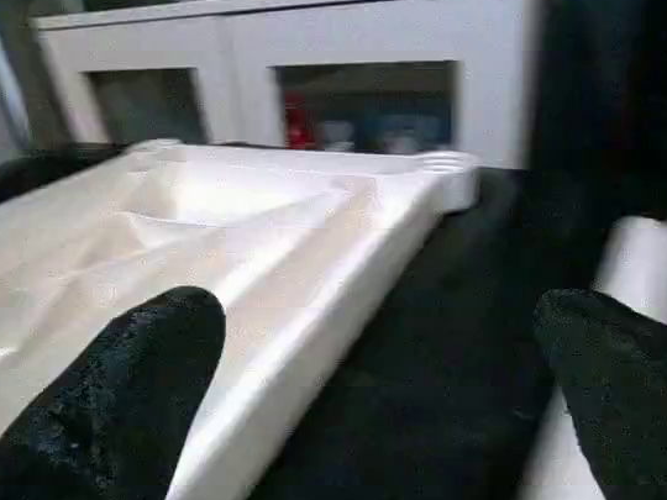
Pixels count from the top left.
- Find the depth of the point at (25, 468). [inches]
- approx. 2.1 inches
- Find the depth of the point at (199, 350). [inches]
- approx. 3.4 inches
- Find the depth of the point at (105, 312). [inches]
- approx. 12.9 inches
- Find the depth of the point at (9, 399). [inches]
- approx. 9.9 inches
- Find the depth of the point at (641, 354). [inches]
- approx. 2.7 inches
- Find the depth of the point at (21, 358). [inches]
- approx. 11.4 inches
